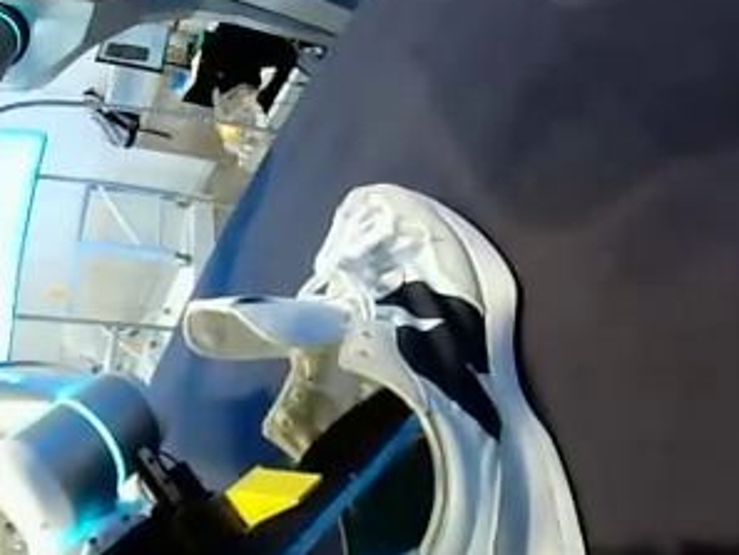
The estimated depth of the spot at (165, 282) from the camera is 377.7 centimeters.
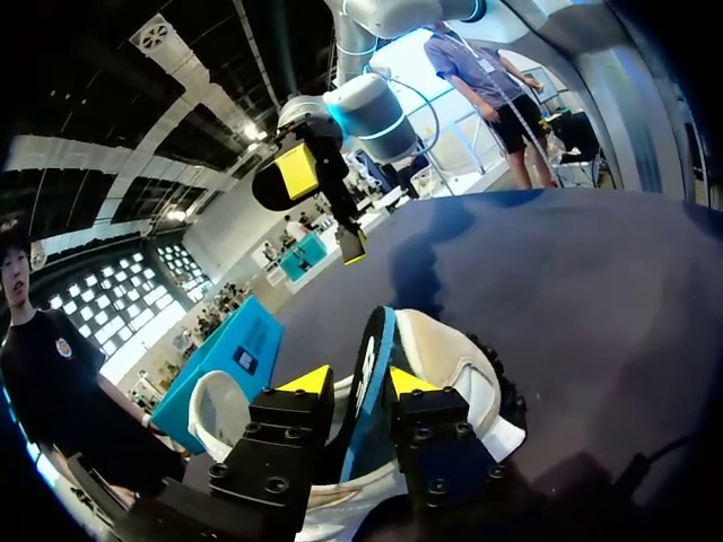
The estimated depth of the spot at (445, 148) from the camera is 310.9 centimeters.
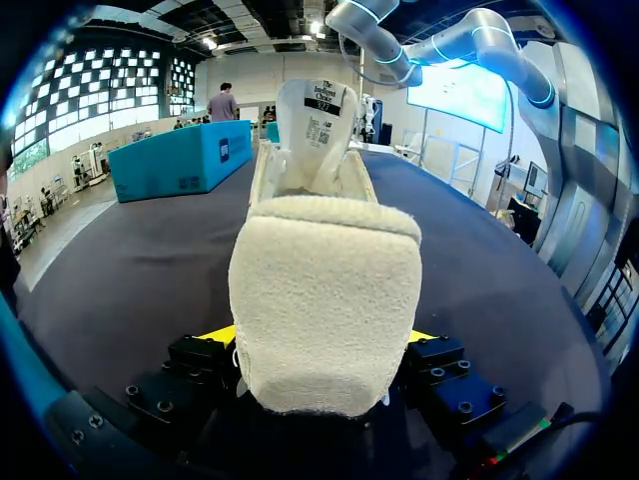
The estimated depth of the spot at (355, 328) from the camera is 5.1 centimeters.
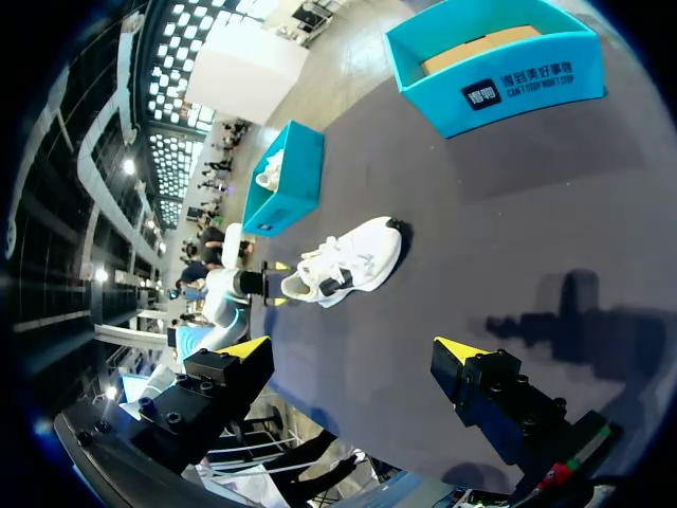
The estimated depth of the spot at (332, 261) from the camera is 40.2 centimeters.
